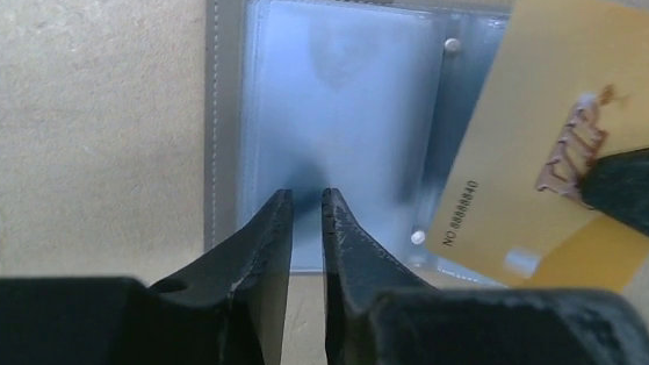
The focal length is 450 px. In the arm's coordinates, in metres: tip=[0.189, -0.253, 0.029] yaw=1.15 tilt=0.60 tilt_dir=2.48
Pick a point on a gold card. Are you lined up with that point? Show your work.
Gold card: at (593, 78)
Going straight down, the gripper lands at: (304, 188)
Error right in the picture ≈ 0.064 m
Error up in the picture ≈ 0.045 m
Picture right, in the arm's axes = (cos(yaw), sin(yaw)) = (cos(1.15), sin(1.15)) = (0.408, 0.913)
Picture up, in the arm's axes = (-sin(yaw), cos(yaw)) = (-0.913, 0.408)
Move = error right * picture right + error up * picture up = 0.064 * (0.408, 0.913) + 0.045 * (-0.913, 0.408) = (-0.015, 0.077) m
Target = tip + move = (0.189, -0.253) + (-0.015, 0.077) = (0.174, -0.176) m
Length of the move = sqrt((-0.015)^2 + 0.077^2) = 0.078 m
Lined up (within 0.02 m)? 0.078 >= 0.02, so no
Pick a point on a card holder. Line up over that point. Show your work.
Card holder: at (340, 88)
Going straight down, the gripper lands at: (304, 188)
Error right in the picture ≈ 0.013 m
Error up in the picture ≈ 0.035 m
Picture right, in the arm's axes = (cos(yaw), sin(yaw)) = (cos(1.15), sin(1.15)) = (0.408, 0.913)
Picture up, in the arm's axes = (-sin(yaw), cos(yaw)) = (-0.913, 0.408)
Move = error right * picture right + error up * picture up = 0.013 * (0.408, 0.913) + 0.035 * (-0.913, 0.408) = (-0.027, 0.026) m
Target = tip + move = (0.189, -0.253) + (-0.027, 0.026) = (0.162, -0.227) m
Length of the move = sqrt((-0.027)^2 + 0.026^2) = 0.037 m
Already lined up (within 0.02 m)? 0.037 >= 0.02, so no
